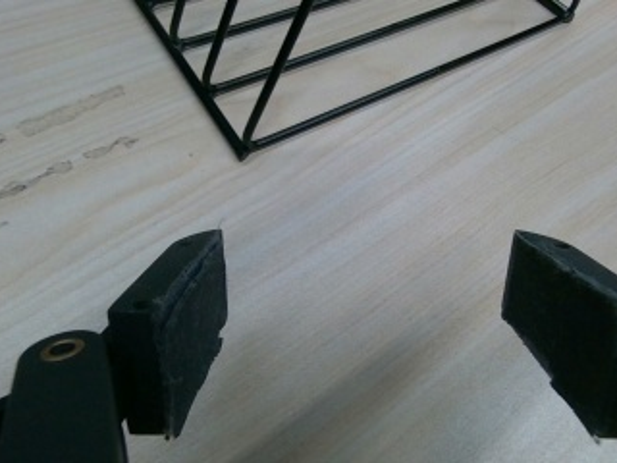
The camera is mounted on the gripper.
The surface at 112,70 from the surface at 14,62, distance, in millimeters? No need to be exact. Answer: 39 mm.
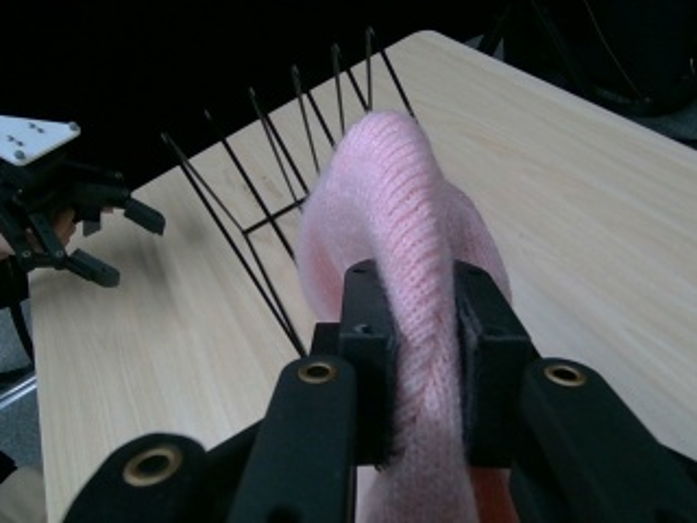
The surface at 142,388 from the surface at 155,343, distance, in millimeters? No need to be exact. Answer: 44 mm.
